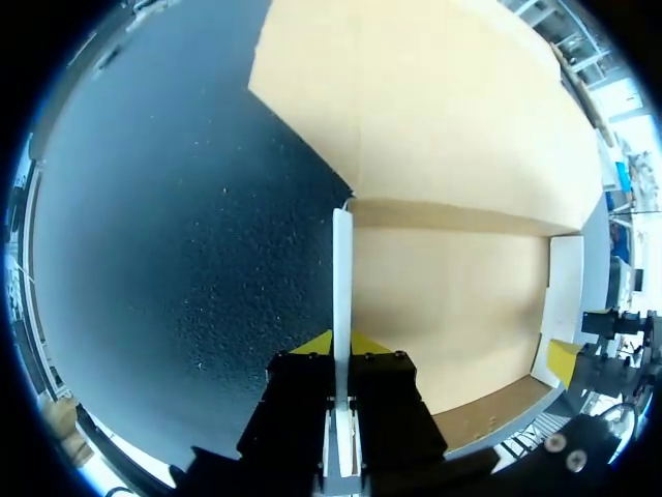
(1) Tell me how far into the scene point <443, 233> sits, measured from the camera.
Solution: 4.5 inches
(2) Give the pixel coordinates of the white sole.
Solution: not visible
